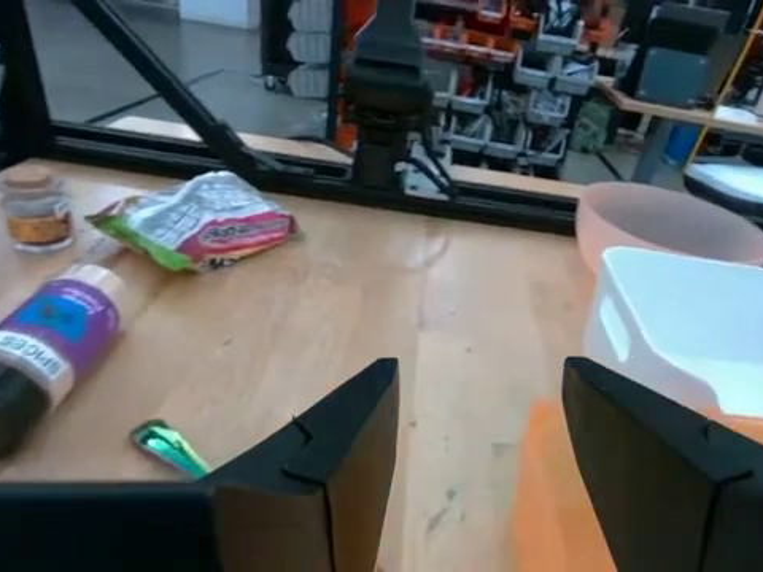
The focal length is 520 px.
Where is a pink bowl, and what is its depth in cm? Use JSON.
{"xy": [666, 224], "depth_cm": 52.6}
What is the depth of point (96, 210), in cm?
45.9
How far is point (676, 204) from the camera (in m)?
0.524
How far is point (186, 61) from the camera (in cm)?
381.5
